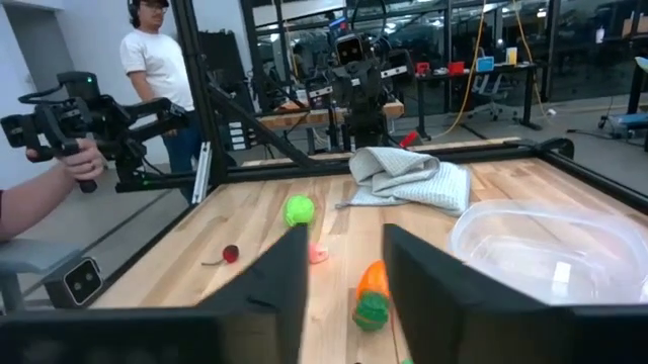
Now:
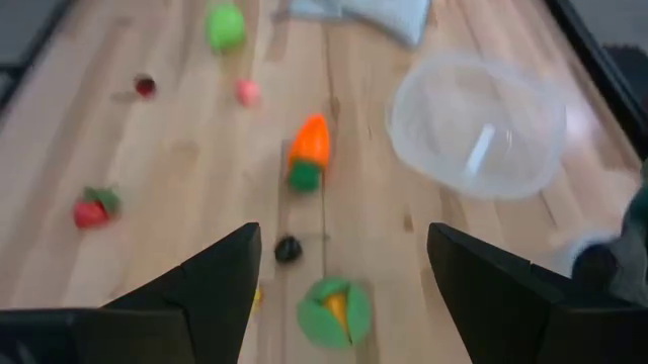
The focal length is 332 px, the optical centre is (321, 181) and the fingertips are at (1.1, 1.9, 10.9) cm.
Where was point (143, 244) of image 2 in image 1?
out of view
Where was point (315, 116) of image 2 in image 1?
[377, 261]
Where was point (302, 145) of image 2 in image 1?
[368, 280]
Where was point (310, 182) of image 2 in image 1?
[378, 309]
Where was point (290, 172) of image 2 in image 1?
[357, 306]
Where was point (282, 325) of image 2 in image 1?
out of view
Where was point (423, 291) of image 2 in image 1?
out of view
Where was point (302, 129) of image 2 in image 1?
[366, 270]
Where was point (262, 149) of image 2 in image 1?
[330, 296]
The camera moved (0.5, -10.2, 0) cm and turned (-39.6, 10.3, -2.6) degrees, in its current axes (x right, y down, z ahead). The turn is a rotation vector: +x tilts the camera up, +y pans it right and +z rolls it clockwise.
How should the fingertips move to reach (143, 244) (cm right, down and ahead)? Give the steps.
Same point in image 1: out of view, so can't triangulate
Estimated depth ≈ 30.3 cm
Right of the camera ≈ -16.4 cm
Down from the camera ≈ 5.8 cm
Offset = (right, down, depth) - fingertips = (-16.4, 5.8, 30.3) - (1.1, 1.9, 10.9) = (-17.5, 3.9, 19.4) cm
Is that point where the fingertips would close? no
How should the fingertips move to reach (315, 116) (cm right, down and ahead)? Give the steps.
Same point in image 1: (377, 261)
Lens distortion: small
Corrected for the turn = (377, 261) rotated by (39.6, -10.3, 2.6) degrees = (318, 20)
Parallax in y = 20 - 116 = -96 px
Pixels from centre = 20 - 181 = -161 px
Depth = (focal length · move down - pixels from centre · move ahead) / parallax = (332 · (-10.2) - (-161) · 0) / (-96) = (-3386.4 - 0) / (-96) = -3386.4 / (-96) = 35.3 cm
Right of the camera = (x - centre x) · depth / focal length = (315 - 321) · 35.3 / 332 = -0.6 cm
Down from the camera = (y - centre y) · depth / focal length = (116 - 181) · 35.3 / 332 = -6.9 cm
Offset = (right, down, depth) - fingertips = (-0.6, -6.9, 35.3) - (1.1, 1.9, 10.9) = (-1.7, -8.8, 24.4) cm
Is that point where the fingertips would close? no
